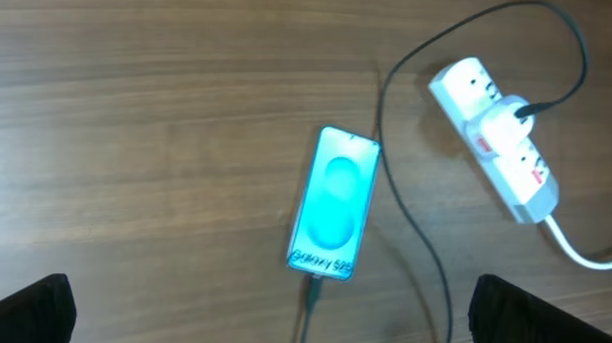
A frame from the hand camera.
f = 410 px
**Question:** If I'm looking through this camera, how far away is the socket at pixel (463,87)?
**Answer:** 0.453 metres

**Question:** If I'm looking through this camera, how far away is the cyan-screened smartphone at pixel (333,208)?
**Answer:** 0.415 metres

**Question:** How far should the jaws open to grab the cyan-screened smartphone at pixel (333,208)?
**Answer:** 0.070 metres

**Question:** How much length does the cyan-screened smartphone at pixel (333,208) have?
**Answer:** 0.146 metres

